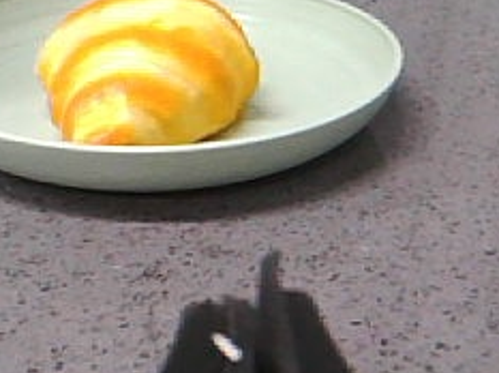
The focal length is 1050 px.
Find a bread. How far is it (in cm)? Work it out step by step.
Position in the image: (148, 63)
Opposite edges: (37, 63), (258, 63)
Span in the image = 258 - 37 = 221 px
Actual span ≈ 8.2 cm
Depth = focal length * actual span / span in the image = 1050 * 8.2 / 221 = 39.0 cm
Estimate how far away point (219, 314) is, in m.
0.111
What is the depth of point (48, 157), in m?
0.335
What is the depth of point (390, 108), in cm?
43.3
